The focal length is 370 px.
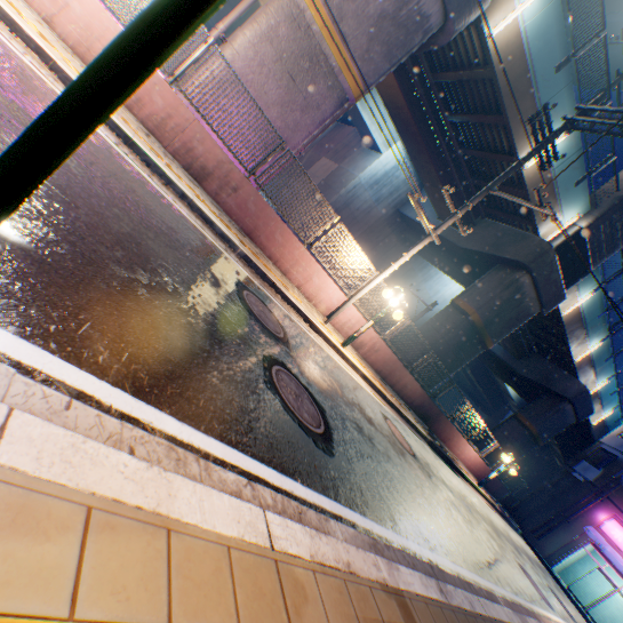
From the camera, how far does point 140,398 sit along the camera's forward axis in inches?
85.1

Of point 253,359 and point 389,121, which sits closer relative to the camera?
point 253,359

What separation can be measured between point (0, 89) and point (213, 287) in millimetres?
2891

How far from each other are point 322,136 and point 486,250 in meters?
17.4

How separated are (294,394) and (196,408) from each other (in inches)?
87.4

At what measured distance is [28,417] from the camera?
1259mm

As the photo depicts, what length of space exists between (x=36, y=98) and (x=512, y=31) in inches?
532

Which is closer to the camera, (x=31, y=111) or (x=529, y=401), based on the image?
(x=31, y=111)

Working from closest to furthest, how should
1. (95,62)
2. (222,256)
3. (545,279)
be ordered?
(95,62) < (222,256) < (545,279)

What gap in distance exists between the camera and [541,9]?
1143 cm

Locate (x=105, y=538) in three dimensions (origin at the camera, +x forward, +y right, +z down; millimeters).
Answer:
(1205, -688, 759)

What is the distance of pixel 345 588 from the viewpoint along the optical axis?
2225mm

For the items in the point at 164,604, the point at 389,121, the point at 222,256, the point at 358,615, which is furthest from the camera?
the point at 389,121

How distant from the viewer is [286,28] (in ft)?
29.5

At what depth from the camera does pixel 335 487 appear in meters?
3.75

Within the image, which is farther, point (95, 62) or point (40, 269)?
point (40, 269)

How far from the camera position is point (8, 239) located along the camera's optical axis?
7.01 feet

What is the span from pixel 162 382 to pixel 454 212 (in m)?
10.4

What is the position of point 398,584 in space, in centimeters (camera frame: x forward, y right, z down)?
(289, 68, 214)

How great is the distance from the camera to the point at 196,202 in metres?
7.01

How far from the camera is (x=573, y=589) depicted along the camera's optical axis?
997 inches

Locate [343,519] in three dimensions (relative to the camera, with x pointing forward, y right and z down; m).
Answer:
(3.39, 0.29, 1.92)

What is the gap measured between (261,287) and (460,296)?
42.2 ft
